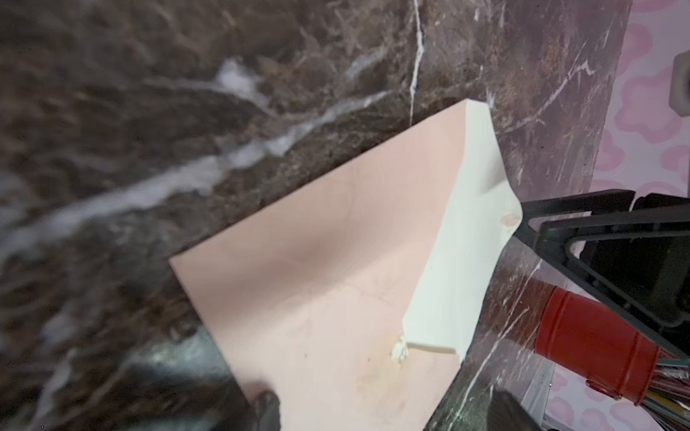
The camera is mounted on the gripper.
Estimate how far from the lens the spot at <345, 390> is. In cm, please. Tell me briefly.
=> Somewhere near 12.2 cm.
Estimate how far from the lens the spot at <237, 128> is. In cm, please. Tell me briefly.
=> Somewhere near 7.4 cm.
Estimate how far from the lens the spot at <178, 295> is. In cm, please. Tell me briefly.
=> Somewhere near 7.4 cm.
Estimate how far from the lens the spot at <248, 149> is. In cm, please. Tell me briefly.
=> Somewhere near 7.6 cm.
